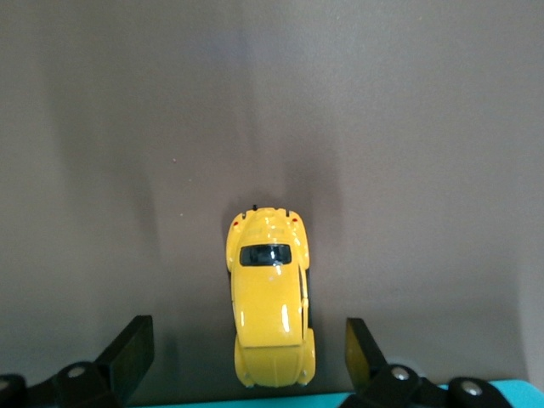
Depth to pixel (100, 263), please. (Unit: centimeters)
~20.3 cm.
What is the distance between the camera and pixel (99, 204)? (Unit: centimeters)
~19.8 cm.
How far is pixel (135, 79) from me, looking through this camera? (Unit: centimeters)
~18.7 cm.
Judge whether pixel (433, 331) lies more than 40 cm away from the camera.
No.
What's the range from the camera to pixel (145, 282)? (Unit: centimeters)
~20.4 cm.
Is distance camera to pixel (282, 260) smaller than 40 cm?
Yes.
